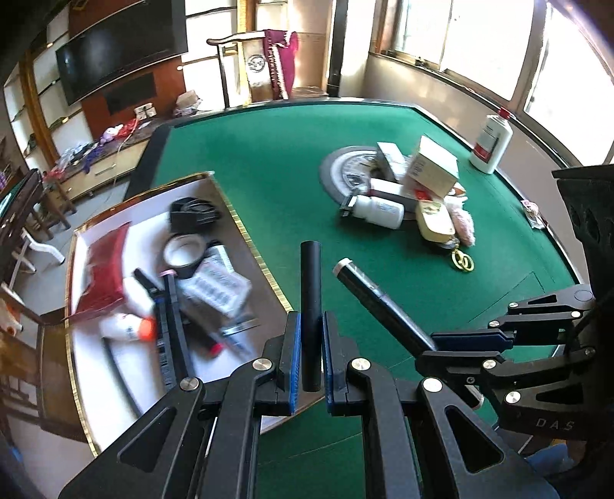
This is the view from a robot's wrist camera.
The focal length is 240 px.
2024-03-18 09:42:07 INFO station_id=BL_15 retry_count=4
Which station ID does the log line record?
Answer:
BL_15
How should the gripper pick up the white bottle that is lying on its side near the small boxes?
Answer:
Grip gently across its rounded body
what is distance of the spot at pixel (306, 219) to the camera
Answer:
0.309 m
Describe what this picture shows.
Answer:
A black robotic gripper reaches over a green table holding a white tray of assorted items and a cluster of bottles and boxes, with a room and windows behind.
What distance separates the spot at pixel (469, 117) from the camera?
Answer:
0.969 m
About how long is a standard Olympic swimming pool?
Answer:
50 metres
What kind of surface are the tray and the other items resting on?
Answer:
They are resting on a table with a green, felt-like top.
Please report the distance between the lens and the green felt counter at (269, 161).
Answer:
0.385 m
